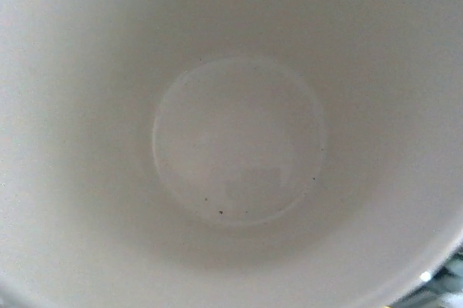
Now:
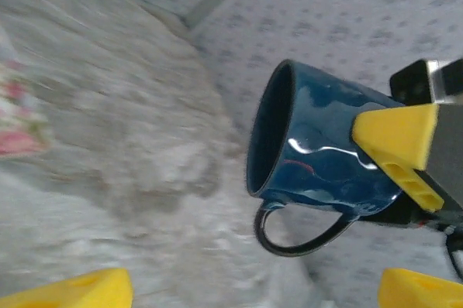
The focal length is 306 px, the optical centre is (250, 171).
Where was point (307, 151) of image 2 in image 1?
moved
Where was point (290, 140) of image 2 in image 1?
moved
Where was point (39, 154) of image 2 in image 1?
out of view
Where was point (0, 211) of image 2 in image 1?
out of view
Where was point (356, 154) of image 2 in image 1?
moved
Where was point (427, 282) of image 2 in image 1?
on the gripper
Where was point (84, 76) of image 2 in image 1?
out of view
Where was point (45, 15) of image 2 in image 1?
out of view
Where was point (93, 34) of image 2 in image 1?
out of view
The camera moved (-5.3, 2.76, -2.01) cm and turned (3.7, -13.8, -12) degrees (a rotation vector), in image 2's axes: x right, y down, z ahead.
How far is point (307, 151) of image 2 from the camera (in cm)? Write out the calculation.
Same point in image 1: it moved, so can't triangulate
Estimated depth: about 15.6 cm
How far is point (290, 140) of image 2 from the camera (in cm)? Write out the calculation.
Same point in image 1: it moved, so can't triangulate
Estimated depth: about 15.3 cm
